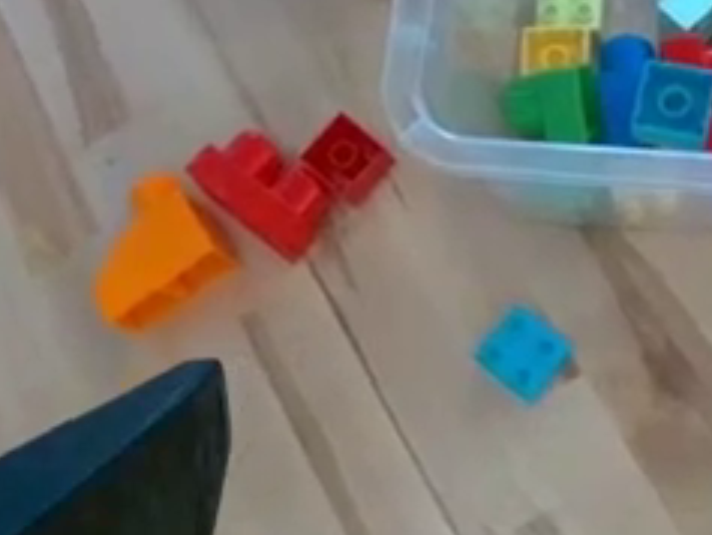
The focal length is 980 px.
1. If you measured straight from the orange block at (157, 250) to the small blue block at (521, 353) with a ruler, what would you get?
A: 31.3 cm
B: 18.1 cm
B
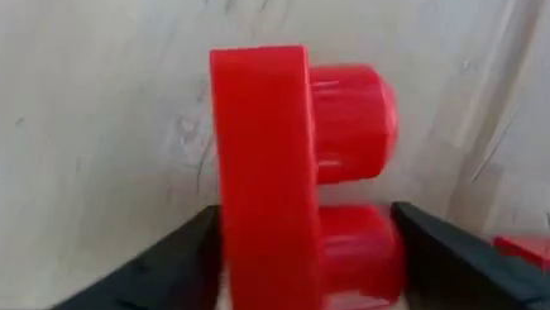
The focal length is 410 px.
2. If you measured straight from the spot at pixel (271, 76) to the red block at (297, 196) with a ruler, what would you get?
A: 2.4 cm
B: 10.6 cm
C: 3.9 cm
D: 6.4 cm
A
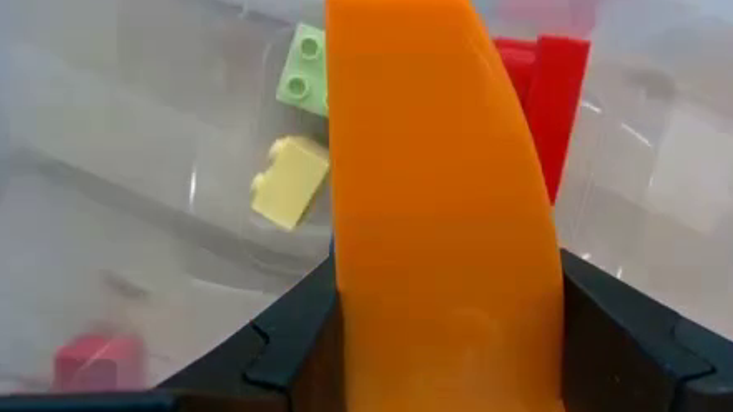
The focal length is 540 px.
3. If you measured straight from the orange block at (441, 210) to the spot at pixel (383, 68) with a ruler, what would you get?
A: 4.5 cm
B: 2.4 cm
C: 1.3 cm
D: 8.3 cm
B
